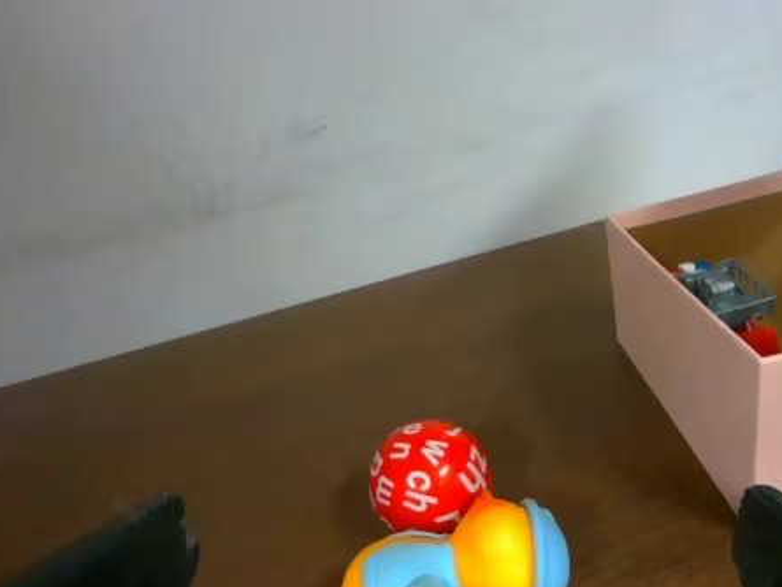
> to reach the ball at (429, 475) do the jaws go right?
no
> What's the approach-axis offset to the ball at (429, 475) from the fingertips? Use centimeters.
15.2 centimeters
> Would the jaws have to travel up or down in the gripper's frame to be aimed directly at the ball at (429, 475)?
down
